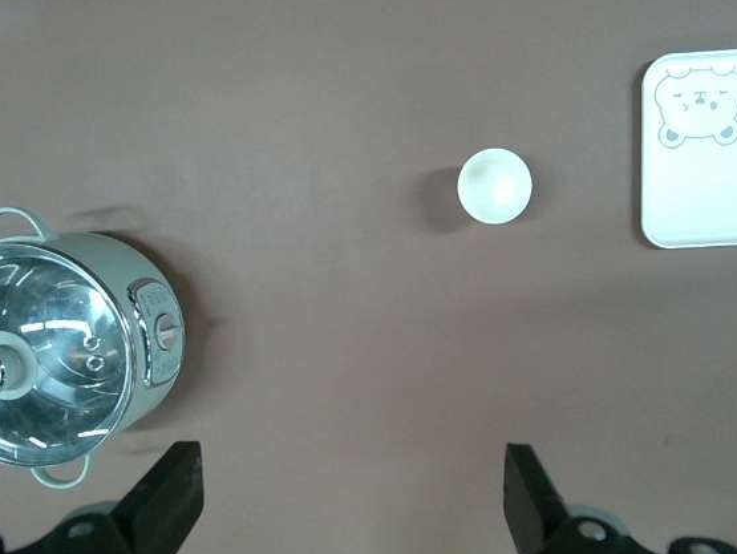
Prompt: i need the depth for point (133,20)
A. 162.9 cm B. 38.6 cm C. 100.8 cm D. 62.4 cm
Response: D.

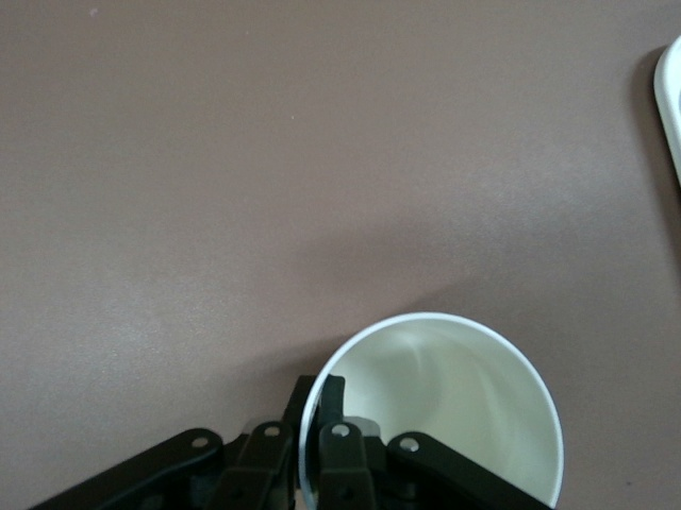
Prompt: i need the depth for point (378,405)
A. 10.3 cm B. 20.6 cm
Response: B.

